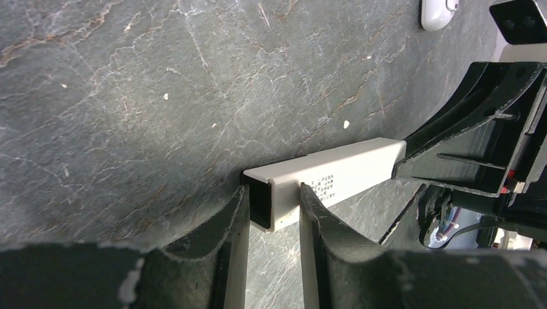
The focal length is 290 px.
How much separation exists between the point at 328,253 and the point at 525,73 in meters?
0.22

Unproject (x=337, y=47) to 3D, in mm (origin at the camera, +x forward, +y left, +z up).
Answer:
(188, -43, 71)

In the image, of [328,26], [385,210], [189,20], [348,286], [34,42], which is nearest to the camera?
[348,286]

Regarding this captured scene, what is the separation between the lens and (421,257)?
33mm

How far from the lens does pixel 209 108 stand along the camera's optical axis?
13.2 cm

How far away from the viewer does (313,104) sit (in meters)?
0.18

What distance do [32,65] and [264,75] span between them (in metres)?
0.09

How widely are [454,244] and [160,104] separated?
609 mm

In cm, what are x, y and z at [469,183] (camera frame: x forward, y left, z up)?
(22.4, -15.7, -2.3)

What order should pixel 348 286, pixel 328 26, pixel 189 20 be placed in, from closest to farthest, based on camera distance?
pixel 348 286 → pixel 189 20 → pixel 328 26

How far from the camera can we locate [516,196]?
33.9 cm

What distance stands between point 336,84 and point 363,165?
58 millimetres

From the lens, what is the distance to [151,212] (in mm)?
123

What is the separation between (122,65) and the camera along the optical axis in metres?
0.10

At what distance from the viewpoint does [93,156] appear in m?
0.10

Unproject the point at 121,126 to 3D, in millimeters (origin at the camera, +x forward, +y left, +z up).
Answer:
(108, 57, 11)

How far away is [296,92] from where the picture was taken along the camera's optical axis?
0.557 ft

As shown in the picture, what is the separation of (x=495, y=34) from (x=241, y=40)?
1.790 feet

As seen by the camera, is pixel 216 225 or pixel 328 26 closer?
pixel 216 225

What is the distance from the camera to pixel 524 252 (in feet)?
0.11

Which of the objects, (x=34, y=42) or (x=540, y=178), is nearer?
(x=34, y=42)

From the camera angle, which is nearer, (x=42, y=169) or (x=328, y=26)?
(x=42, y=169)

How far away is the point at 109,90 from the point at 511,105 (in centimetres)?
25.5
